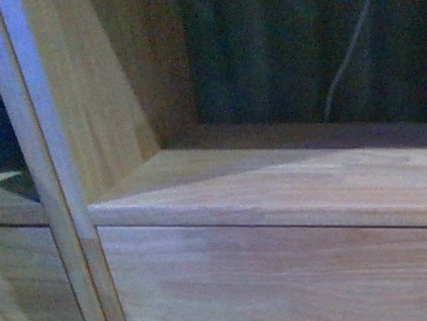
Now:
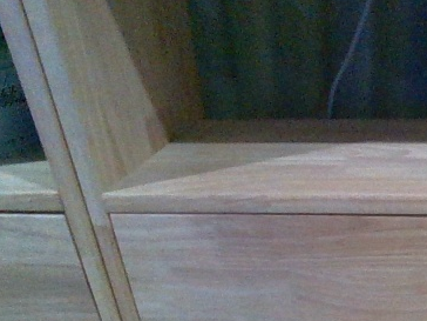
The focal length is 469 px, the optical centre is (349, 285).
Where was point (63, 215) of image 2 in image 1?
[48, 228]
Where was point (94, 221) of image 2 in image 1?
[80, 234]
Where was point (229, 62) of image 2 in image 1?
[224, 66]
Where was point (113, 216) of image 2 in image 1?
[100, 229]
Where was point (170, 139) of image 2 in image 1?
[162, 146]
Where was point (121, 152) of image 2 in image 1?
[109, 161]
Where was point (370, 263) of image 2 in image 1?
[369, 277]
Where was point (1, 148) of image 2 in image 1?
out of view
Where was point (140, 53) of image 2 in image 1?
[129, 57]
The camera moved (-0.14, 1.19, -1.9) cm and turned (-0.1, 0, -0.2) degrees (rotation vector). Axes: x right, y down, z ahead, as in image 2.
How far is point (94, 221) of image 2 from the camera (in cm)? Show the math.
In image 1: (80, 234)
Lens distortion: small
Without the rotation = (80, 234) rotated by (0.1, 0, 0.2) degrees = (80, 232)
Parallax in x = 80 - 94 = -14 px
Pixels from centre = 80 - 349 = -269 px
Depth = (focal length * move right - pixels from centre * move ahead) / parallax = (469 * (-0.14) - (-269) * (-1.9)) / (-14) = (-65.66 - 511.1) / (-14) = -576.76 / (-14) = 41.2 cm
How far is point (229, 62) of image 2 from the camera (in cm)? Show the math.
In image 1: (224, 66)
Lens distortion: small
Without the rotation = (224, 66) rotated by (0.1, 0, 0.2) degrees = (225, 65)
Parallax in x = 225 - 229 = -4 px, too small to triangulate
Depth ≈ 70.9 cm
